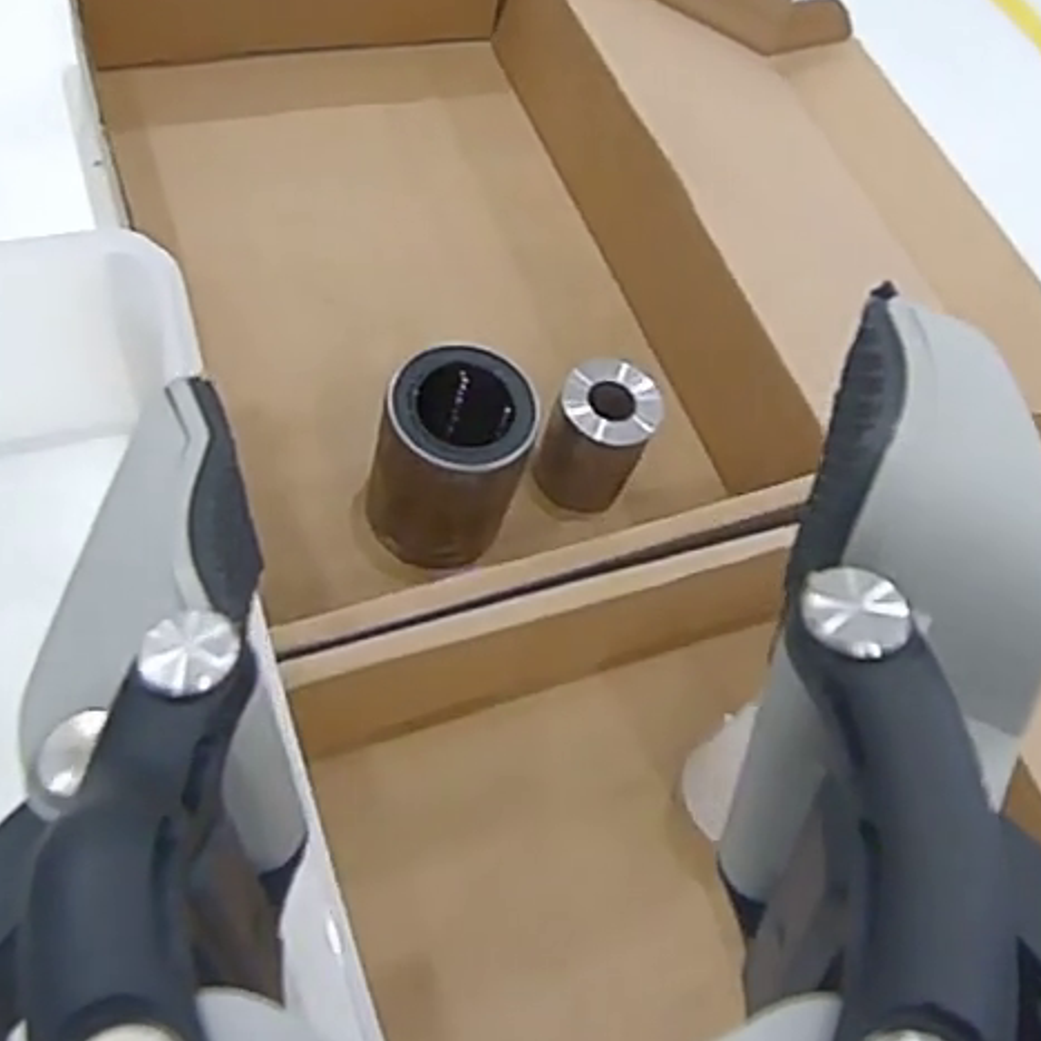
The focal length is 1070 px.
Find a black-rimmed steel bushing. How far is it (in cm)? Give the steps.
Position in the image: (462, 409)
Edges: (412, 562), (484, 348)
Apparent size = sqrt((484 - 412)**2 + (562 - 348)**2) = 226 px
Real size ~ 8.1 cm
Depth = focal length * real size / apparent size = 1070 * 8.1 / 226 = 38.3 cm
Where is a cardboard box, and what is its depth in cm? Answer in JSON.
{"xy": [384, 139], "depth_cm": 50.4}
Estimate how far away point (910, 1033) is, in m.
0.061
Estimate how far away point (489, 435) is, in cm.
36.9
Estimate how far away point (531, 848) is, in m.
0.343
